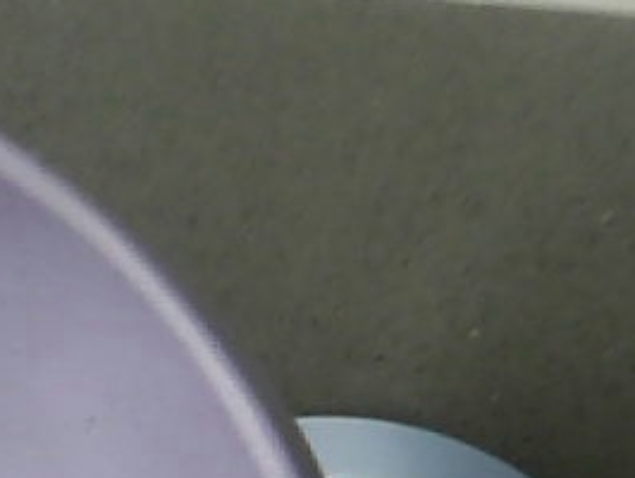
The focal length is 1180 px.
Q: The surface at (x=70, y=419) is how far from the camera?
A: 5.7in
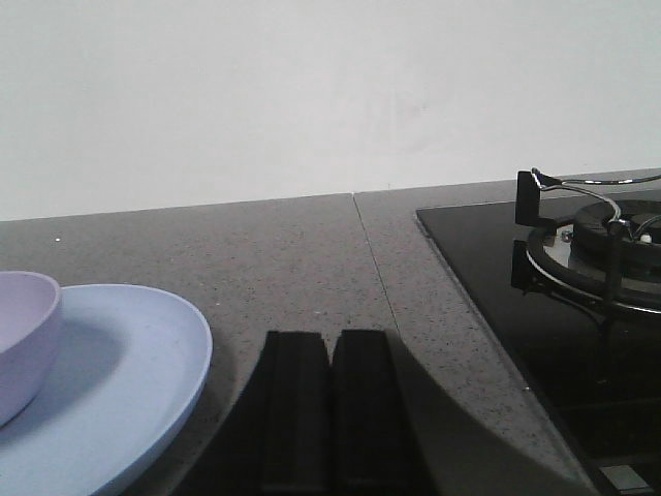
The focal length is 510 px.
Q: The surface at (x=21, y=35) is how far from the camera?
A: 22.3in
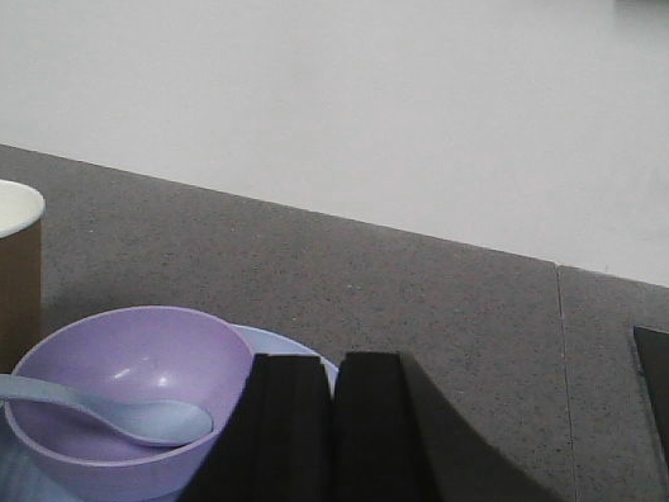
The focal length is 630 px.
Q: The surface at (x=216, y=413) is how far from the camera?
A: 15.2in
